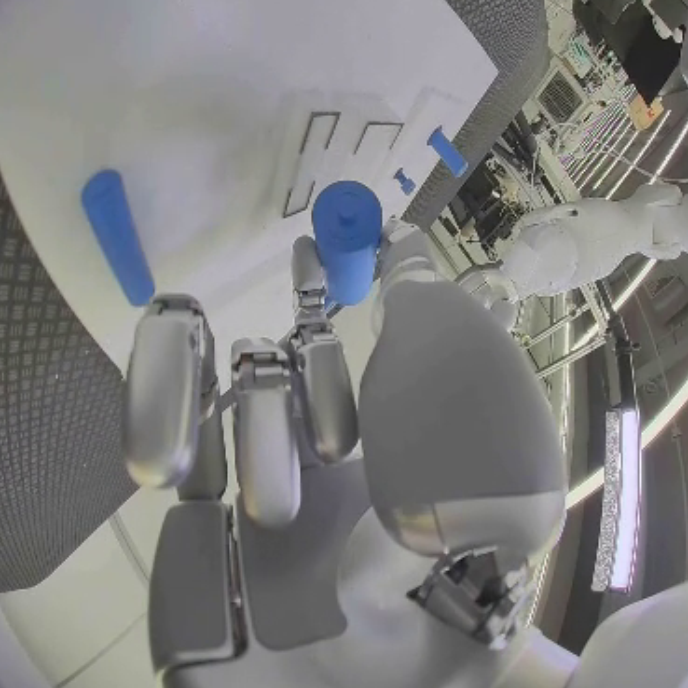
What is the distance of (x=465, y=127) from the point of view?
0.258 metres

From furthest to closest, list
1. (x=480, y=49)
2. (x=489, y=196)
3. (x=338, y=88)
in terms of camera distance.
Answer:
1. (x=489, y=196)
2. (x=480, y=49)
3. (x=338, y=88)

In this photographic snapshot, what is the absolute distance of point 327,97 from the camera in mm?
98

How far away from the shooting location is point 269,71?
70mm

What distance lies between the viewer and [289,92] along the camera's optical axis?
0.274 feet

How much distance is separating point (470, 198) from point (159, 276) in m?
1.891

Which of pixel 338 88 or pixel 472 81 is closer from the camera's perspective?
pixel 338 88

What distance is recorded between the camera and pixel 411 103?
0.471 ft

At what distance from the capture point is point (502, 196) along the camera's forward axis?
4.547ft

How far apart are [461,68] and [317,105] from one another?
148mm

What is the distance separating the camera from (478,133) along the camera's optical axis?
31.1 cm

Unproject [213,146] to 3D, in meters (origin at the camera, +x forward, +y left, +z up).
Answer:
(0.080, 0.053, 0.061)

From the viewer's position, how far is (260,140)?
0.094 meters

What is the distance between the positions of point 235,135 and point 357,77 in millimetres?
67

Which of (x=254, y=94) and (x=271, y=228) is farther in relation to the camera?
(x=271, y=228)

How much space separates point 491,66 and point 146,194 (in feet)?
1.004

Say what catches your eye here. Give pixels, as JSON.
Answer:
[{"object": "board", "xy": [342, 168]}, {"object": "peg", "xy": [347, 237]}]

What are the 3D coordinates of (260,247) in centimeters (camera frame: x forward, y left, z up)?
(15.6, 5.6, 5.0)
